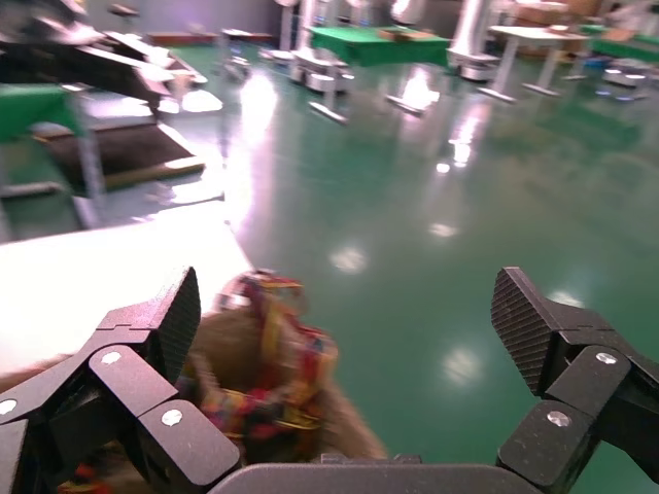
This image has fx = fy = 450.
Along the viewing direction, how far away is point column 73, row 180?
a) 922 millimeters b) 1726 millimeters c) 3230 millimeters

b)

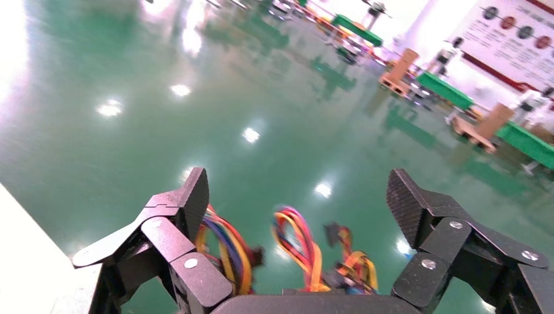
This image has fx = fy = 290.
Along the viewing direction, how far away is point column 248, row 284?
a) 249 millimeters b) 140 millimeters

a)

